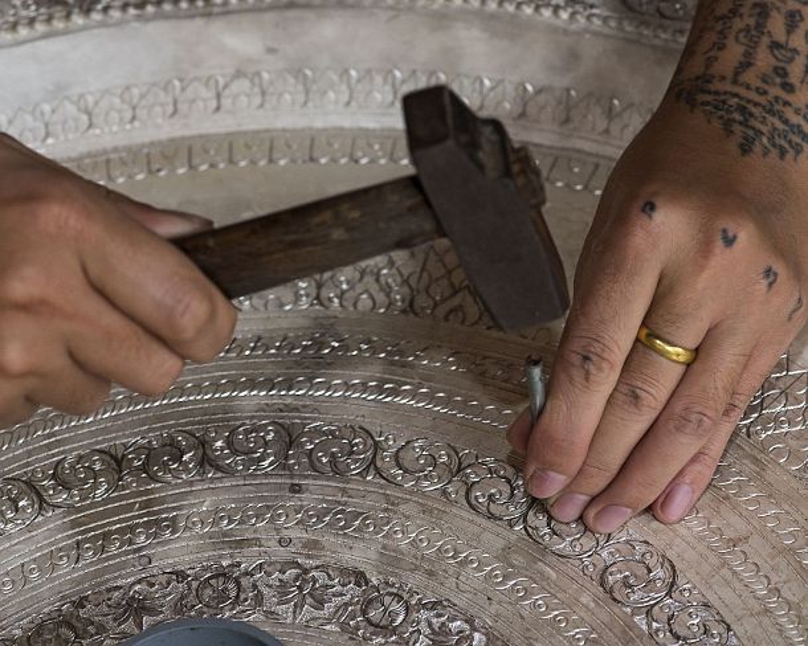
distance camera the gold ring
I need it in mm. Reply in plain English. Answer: The camera depth at the gold ring is 716 millimetres.
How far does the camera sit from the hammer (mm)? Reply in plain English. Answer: Along the camera's viewing axis, the hammer is 663 millimetres out.
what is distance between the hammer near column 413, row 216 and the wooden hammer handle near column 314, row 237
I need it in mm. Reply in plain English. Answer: The Euclidean distance from the hammer near column 413, row 216 to the wooden hammer handle near column 314, row 237 measures 38 millimetres.
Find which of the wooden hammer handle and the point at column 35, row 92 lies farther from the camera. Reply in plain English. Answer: Between the wooden hammer handle and the point at column 35, row 92, the one lying at greater depth is the point at column 35, row 92.
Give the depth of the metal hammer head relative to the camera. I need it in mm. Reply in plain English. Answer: The camera sees the metal hammer head at a depth of 653 millimetres.
